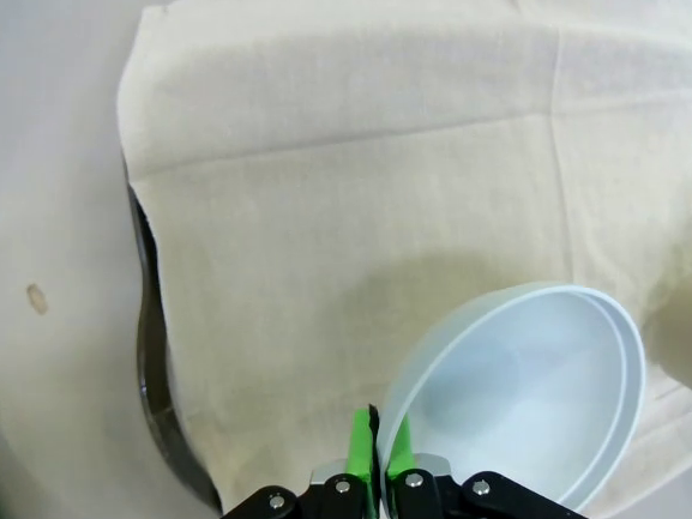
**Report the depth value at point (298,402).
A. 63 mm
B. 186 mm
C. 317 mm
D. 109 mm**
B

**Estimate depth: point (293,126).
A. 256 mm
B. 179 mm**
B

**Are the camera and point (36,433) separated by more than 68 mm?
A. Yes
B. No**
A

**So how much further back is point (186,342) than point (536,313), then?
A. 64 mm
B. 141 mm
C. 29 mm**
C

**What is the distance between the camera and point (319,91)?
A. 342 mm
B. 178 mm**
B

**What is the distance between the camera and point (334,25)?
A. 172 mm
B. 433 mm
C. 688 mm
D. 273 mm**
A

